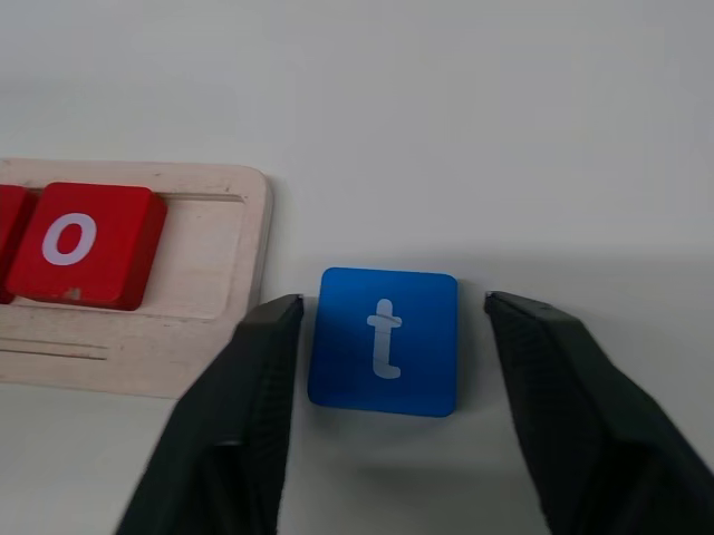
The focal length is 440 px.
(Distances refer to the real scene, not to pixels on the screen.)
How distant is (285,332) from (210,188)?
61 millimetres

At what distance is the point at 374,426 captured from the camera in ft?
0.351

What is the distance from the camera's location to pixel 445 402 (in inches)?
3.84

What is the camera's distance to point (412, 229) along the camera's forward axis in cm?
12.3

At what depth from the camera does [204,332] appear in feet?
0.369

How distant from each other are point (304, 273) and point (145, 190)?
4.8 centimetres

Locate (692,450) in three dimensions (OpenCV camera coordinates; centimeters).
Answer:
(5.0, 2.7, 6.4)

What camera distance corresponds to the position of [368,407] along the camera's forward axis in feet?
0.323

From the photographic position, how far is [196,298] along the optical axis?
0.387 feet

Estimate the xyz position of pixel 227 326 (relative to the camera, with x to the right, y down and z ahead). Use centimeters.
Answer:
(-3.2, 1.5, 11.3)

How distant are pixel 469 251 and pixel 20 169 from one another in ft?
0.438

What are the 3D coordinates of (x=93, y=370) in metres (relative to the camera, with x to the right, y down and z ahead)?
(-0.066, 0.026, 0.111)

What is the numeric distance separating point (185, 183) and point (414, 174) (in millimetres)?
66

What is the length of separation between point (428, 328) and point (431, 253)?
0.025 metres

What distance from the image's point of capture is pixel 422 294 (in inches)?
4.18

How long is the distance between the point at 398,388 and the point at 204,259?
0.063 metres

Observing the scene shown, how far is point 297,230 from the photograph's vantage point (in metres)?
0.124

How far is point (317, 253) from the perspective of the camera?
0.122m
